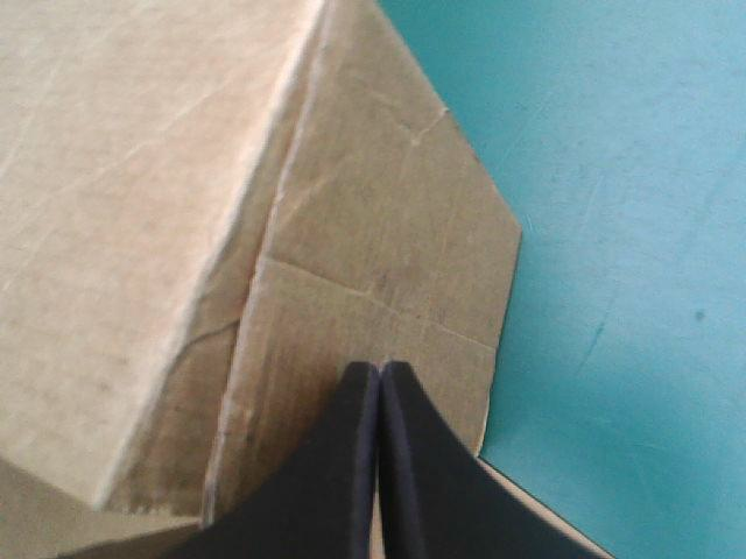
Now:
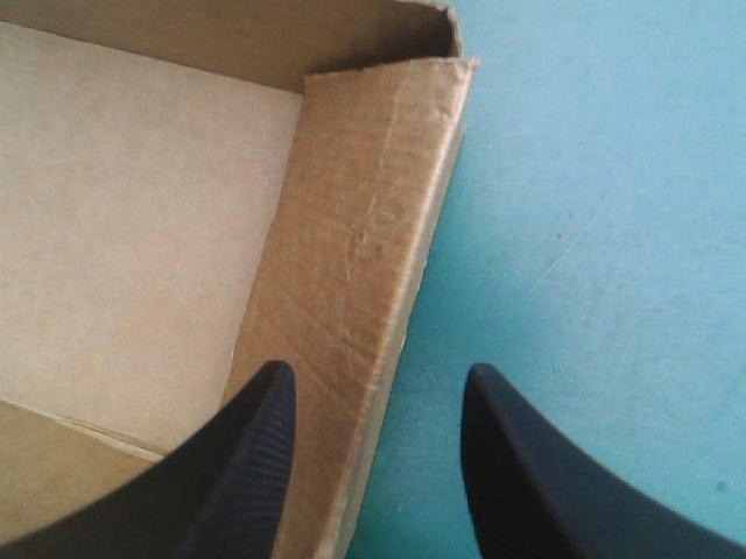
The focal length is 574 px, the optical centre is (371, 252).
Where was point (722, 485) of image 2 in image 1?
[700, 313]
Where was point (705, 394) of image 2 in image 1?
[673, 228]
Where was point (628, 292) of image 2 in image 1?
[591, 148]
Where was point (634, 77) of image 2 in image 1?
out of view
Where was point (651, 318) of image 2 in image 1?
[613, 167]
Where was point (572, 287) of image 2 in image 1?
[541, 151]
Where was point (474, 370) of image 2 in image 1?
on the gripper
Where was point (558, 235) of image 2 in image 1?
[526, 111]
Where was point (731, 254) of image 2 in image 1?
[684, 100]
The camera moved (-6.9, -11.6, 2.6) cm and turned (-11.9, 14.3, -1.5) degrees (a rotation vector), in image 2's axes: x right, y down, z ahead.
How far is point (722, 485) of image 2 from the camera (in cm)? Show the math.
Same point in image 1: (700, 313)
Lens distortion: small
Corrected for the turn = (700, 313) rotated by (11.9, -14.3, 1.5) degrees = (530, 199)
Shift in y = 199 - 485 = -286 px
Pixels from centre = 199 - 252 = -53 px
Depth = (focal length · move down - pixels from centre · move ahead) / shift = (574 · (-11.6) - (-53) · 2.6) / (-286) = (-6658.4 - (-137.8)) / (-286) = -6520.6 / (-286) = 22.8 cm
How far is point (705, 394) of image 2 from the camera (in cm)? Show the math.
Same point in image 1: (673, 228)
Lens distortion: small
Corrected for the turn = (673, 228) rotated by (11.9, -14.3, 1.5) degrees = (516, 119)
Shift in y = 119 - 394 = -275 px
Pixels from centre = 119 - 252 = -133 px
Depth = (focal length · move down - pixels from centre · move ahead) / shift = (574 · (-11.6) - (-133) · 2.6) / (-275) = (-6658.4 - (-345.8)) / (-275) = -6312.6 / (-275) = 23.0 cm
